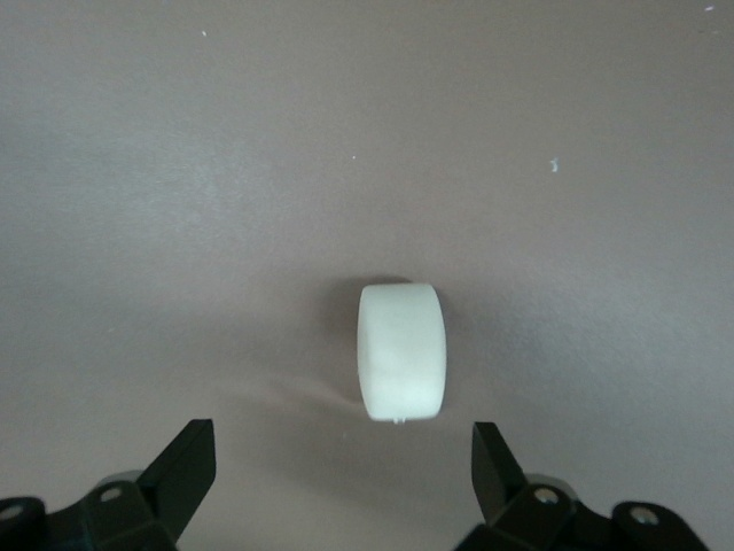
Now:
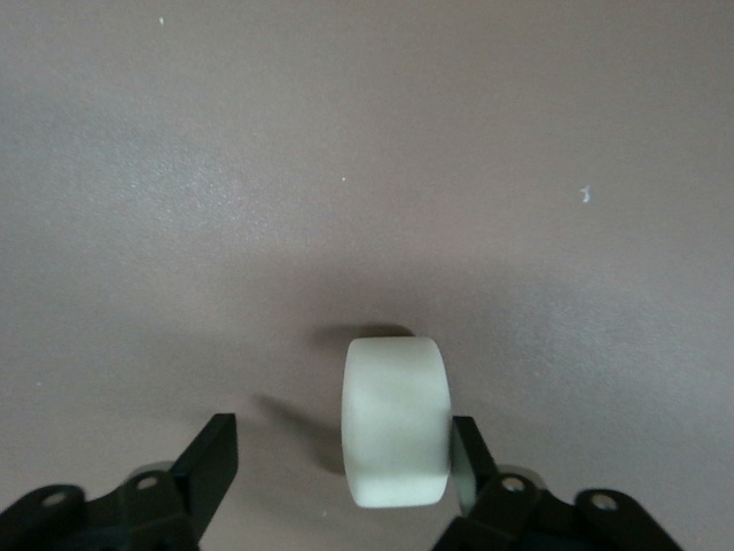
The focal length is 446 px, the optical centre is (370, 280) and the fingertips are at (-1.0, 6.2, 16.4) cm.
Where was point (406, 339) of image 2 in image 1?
[408, 285]
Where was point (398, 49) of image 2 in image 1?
[396, 50]
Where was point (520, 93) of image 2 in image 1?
[498, 83]
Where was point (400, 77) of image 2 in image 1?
[398, 72]
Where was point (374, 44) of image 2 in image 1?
[376, 46]
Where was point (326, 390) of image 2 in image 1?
[341, 333]
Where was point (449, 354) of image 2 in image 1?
[445, 301]
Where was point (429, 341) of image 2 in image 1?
[428, 287]
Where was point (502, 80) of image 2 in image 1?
[483, 73]
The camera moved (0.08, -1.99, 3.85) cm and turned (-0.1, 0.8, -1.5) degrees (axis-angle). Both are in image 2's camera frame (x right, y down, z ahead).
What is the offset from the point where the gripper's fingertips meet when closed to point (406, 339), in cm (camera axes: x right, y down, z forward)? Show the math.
In image 1: (408, 285)
Lens distortion: small
With the camera's turn undone = (408, 285) rotated by (0.1, -0.8, 1.5) degrees = (402, 285)
Disparity in y = 285 - 339 = -54 px
Pixels from centre = 285 - 280 = 5 px
Depth = (focal length * move down - pixels from centre * move ahead) / disparity = (446 * (-1.99) - 5 * 3.85) / (-54) = (-887.54 - 19.25) / (-54) = -906.79 / (-54) = 16.8 cm
Right of the camera = (x - centre x) * depth / focal length = (406 - 370) * 16.8 / 446 = 1.4 cm
Down from the camera = (y - centre y) * depth / focal length = (339 - 280) * 16.8 / 446 = 2.2 cm
From the fingertips = (right, down, depth) - fingertips = (1.4, 2.2, 16.8) - (-1.0, 6.2, 16.4) = (2.4, -4.0, 0.4) cm
Is that point where the fingertips would close? no
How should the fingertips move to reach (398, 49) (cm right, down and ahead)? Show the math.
In image 1: (396, 50)
Lens distortion: small
With the camera's turn undone = (396, 50) rotated by (0.1, -0.8, 1.5) degrees = (396, 50)
Disparity in x = 396 - 398 = -2 px, too small to triangulate
Estimated depth: about 17.2 cm
Right of the camera = (x - centre x) * depth / focal length = (398 - 370) * 17.2 / 446 = 1.1 cm
Down from the camera = (y - centre y) * depth / focal length = (49 - 280) * 17.2 / 446 = -8.9 cm
From the fingertips = (right, down, depth) - fingertips = (1.1, -8.9, 17.2) - (-1.0, 6.2, 16.4) = (2.1, -15.1, 0.8) cm
Is that point where the fingertips would close? no
